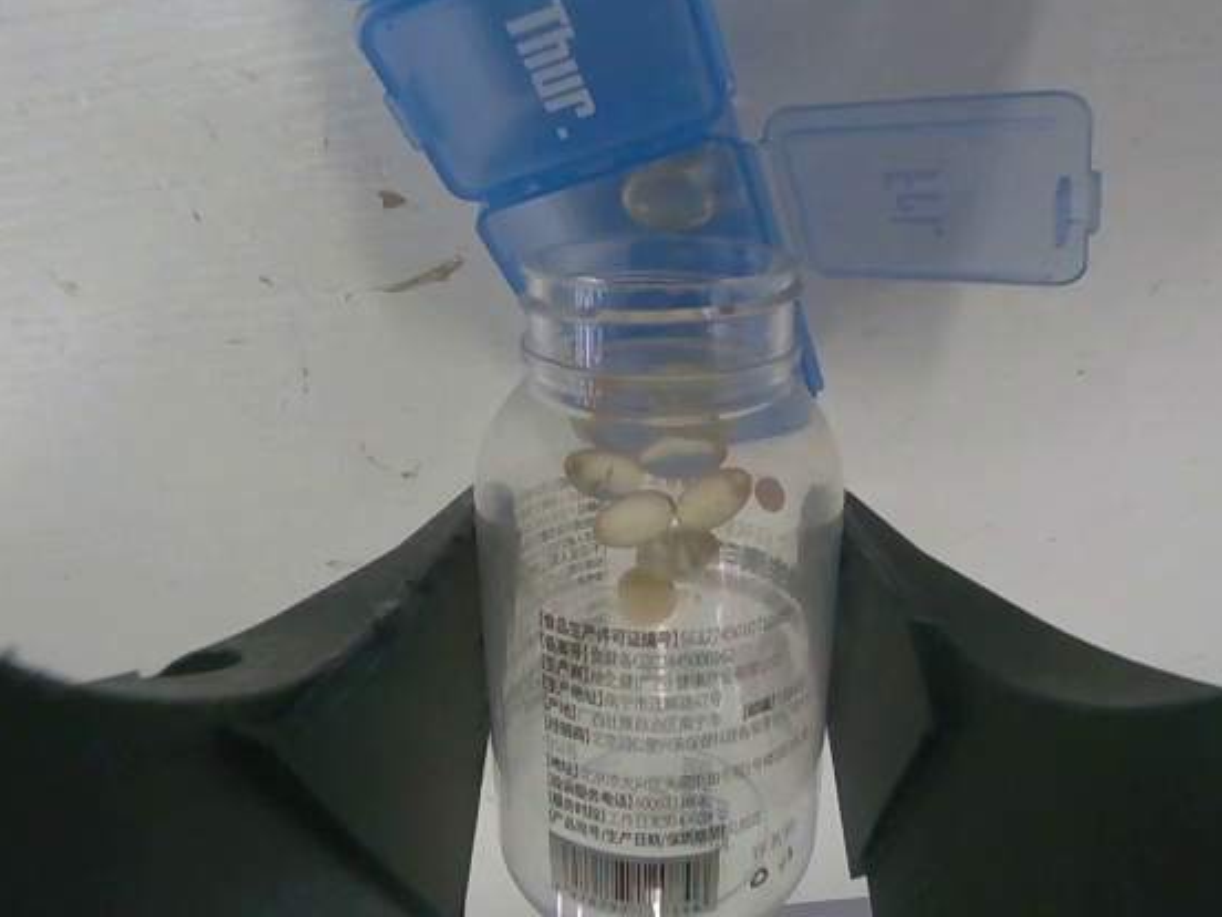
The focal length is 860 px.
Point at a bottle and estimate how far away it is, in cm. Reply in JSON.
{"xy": [658, 483], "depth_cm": 10.5}
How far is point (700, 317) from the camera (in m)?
0.10
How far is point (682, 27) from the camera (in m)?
0.10
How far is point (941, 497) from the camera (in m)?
0.21
